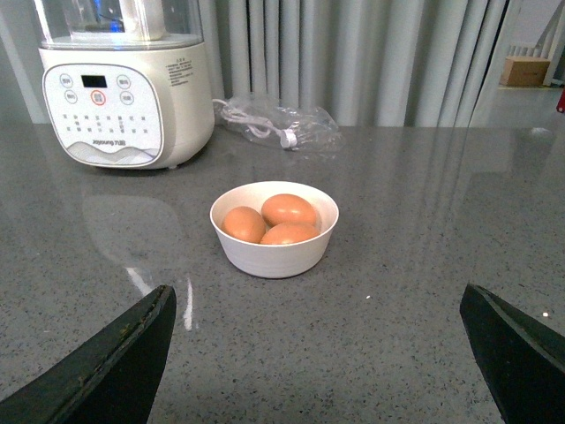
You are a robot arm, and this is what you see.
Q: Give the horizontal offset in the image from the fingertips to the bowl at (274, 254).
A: left by 1.5 centimetres
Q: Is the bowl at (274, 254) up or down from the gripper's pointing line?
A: down
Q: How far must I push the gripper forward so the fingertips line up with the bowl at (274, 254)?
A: 15.7 centimetres
